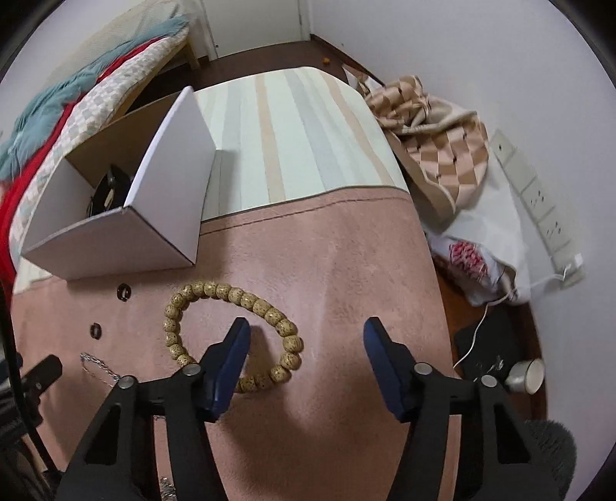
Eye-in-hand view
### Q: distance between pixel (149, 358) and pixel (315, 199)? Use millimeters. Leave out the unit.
156

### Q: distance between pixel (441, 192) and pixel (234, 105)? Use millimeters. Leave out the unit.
423

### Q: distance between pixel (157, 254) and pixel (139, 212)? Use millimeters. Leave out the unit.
44

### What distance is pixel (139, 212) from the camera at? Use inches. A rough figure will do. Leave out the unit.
3

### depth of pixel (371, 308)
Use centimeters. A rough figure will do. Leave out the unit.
13

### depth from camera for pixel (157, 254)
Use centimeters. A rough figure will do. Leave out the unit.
12

